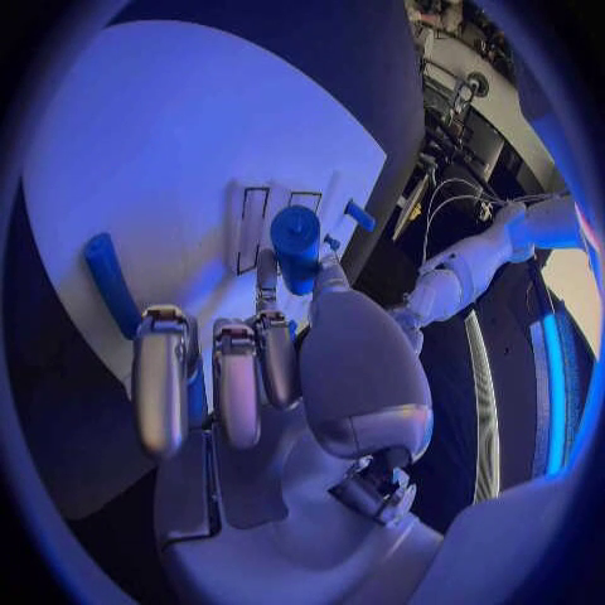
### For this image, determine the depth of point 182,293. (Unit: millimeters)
Estimated at 106 mm.

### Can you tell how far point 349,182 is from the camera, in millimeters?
Maybe 197 mm.

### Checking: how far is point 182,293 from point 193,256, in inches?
That's roughly 1.0 in.

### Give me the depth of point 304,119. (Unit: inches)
Roughly 3.8 in from the viewpoint.

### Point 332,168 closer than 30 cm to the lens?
yes

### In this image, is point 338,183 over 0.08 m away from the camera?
yes

